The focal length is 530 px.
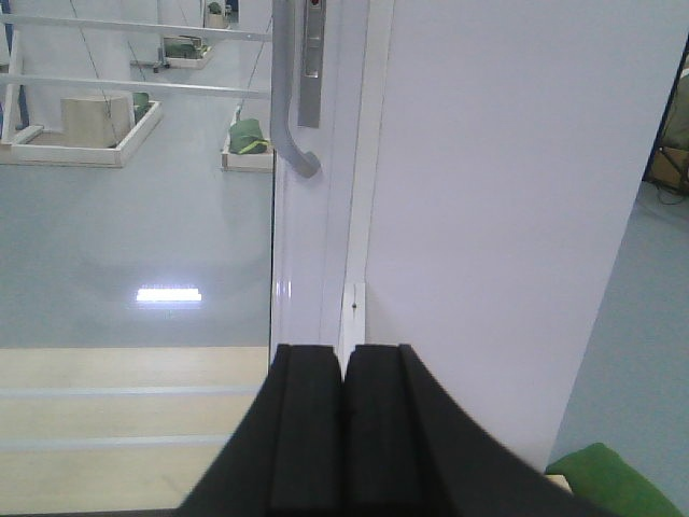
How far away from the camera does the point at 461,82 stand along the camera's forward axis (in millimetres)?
654

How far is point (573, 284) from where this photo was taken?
806mm

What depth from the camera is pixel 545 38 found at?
2.106ft

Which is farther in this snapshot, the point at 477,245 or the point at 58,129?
the point at 477,245

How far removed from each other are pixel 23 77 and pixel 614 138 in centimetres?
71.1

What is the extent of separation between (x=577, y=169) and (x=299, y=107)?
385 mm

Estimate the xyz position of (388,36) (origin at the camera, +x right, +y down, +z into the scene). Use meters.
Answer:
(0.049, -0.237, 0.617)

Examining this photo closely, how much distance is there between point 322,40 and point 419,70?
0.407 feet

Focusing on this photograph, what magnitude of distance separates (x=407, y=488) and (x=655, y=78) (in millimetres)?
751

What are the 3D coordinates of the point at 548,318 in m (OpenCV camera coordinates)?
(0.312, 0.117, 0.828)

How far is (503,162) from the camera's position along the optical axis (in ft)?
2.321

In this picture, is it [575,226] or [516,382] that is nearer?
[575,226]

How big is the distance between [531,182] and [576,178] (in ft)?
0.206

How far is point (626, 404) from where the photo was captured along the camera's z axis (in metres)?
1.712

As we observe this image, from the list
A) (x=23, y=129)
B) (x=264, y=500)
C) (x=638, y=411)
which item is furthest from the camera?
(x=638, y=411)

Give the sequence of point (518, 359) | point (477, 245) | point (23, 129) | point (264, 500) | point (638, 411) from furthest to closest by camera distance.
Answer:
point (638, 411) → point (518, 359) → point (477, 245) → point (23, 129) → point (264, 500)

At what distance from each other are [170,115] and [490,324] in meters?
0.544

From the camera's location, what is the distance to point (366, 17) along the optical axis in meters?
0.608

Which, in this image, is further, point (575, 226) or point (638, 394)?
point (638, 394)

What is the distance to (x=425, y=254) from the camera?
75.7 centimetres

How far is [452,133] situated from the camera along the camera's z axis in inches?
26.83

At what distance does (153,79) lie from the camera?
0.616m

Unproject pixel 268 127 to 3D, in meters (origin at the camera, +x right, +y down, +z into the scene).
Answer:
(-0.095, -0.141, 0.657)
